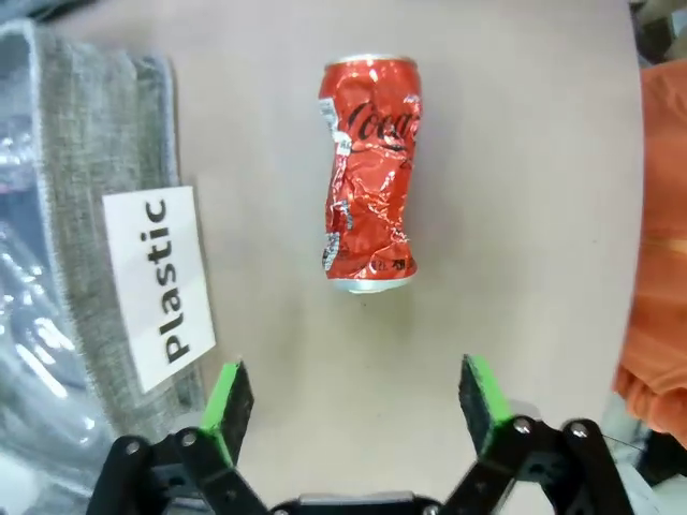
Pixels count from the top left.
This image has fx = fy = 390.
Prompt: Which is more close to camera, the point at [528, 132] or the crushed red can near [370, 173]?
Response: I'd say the crushed red can near [370, 173].

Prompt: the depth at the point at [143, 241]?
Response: It's about 193 mm away.

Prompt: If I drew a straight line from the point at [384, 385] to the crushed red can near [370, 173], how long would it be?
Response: roughly 151 mm

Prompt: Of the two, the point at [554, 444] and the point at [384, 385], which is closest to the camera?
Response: The point at [554, 444], it seems.

